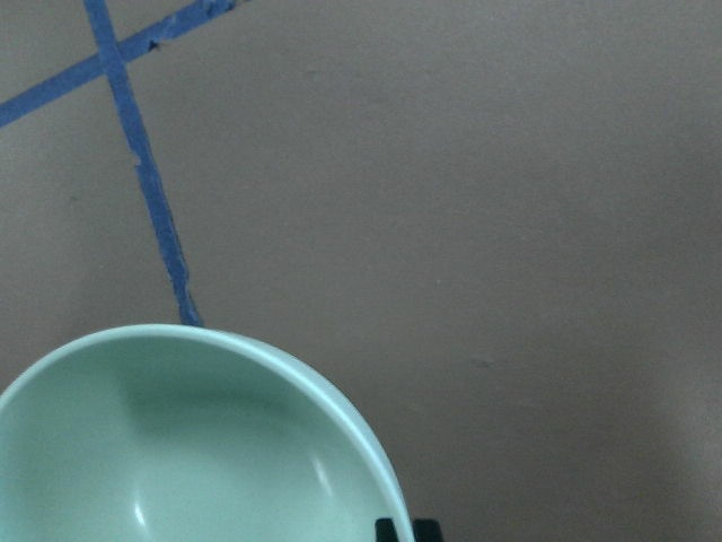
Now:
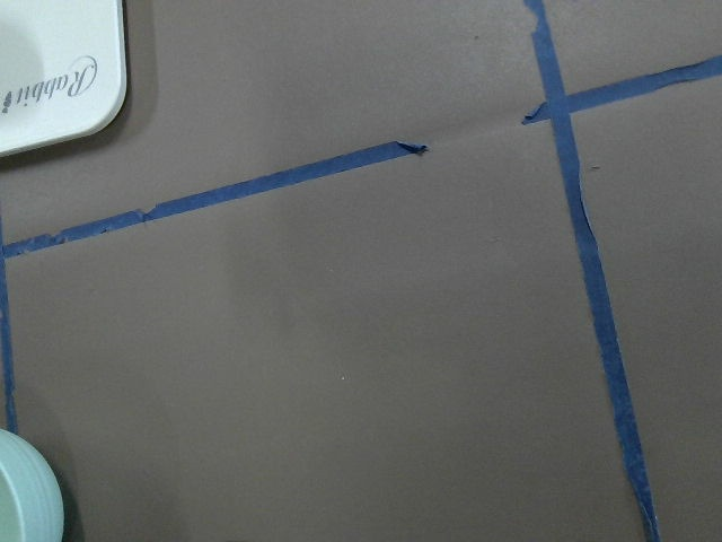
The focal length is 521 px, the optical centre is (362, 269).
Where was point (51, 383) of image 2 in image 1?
[262, 251]
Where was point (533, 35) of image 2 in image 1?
out of view
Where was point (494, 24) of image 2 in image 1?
out of view
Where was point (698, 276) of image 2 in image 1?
out of view
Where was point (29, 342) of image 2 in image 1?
[205, 191]
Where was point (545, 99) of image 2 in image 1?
out of view
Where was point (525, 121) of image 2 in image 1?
out of view
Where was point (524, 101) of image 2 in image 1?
out of view
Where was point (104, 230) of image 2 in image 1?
out of view
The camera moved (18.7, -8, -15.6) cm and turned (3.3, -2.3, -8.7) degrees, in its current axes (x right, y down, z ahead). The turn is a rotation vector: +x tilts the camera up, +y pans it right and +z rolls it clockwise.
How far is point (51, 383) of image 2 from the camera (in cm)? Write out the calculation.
In image 1: (262, 251)
Lens distortion: small
Without the rotation = (262, 251) rotated by (-3.3, 2.3, 8.7) degrees = (285, 268)
Disparity in x = 285 - 51 = 234 px
Pixels from centre = 285 - 362 = -77 px
Depth = (focal length × move right - pixels from centre × move ahead) / disparity = (521 × 18.7 - (-77) × (-15.6)) / 234 = (9742.7 - 1201.2) / 234 = 8541.5 / 234 = 36.5 cm
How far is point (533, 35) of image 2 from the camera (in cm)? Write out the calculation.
In image 1: out of view, so can't triangulate
Estimated depth ≈ 29.1 cm
